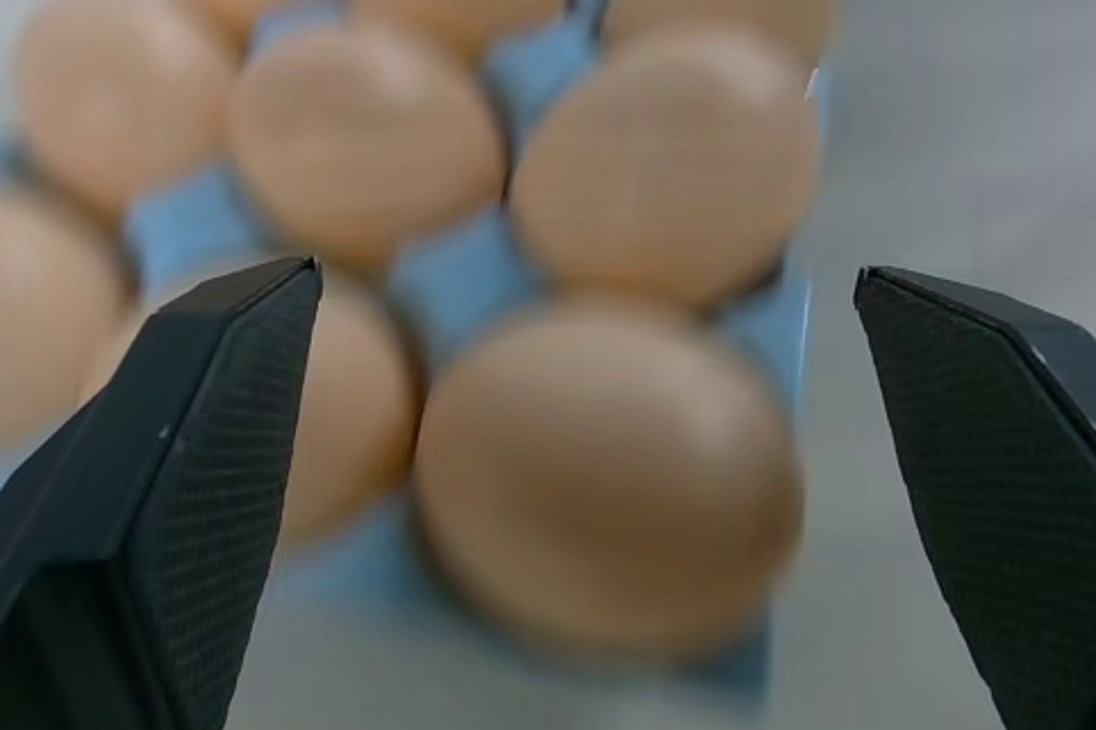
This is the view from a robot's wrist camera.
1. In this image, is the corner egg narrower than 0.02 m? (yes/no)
No
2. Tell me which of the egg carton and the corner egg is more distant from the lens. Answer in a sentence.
The more distant is the egg carton.
